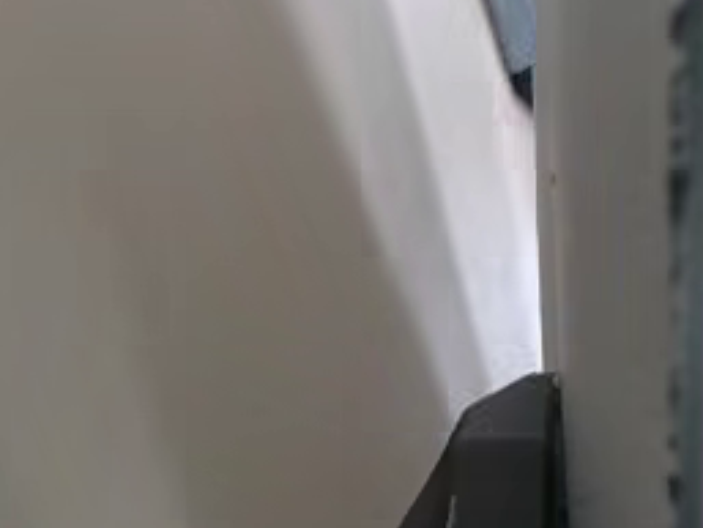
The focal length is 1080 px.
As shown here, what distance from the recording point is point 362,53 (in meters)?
0.23

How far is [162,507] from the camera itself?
0.14 metres

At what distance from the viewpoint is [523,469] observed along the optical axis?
0.240 feet

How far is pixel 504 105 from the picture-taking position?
0.32m

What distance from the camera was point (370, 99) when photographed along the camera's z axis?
233 mm
